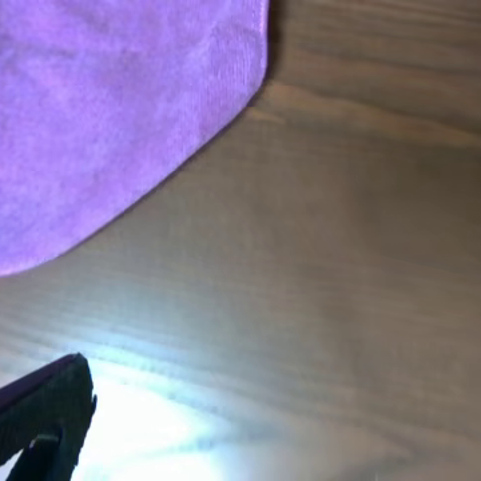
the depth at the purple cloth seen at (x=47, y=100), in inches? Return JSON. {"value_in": 10.2}
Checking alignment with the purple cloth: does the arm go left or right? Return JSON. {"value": "left"}
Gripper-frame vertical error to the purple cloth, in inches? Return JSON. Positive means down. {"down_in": -1.5}
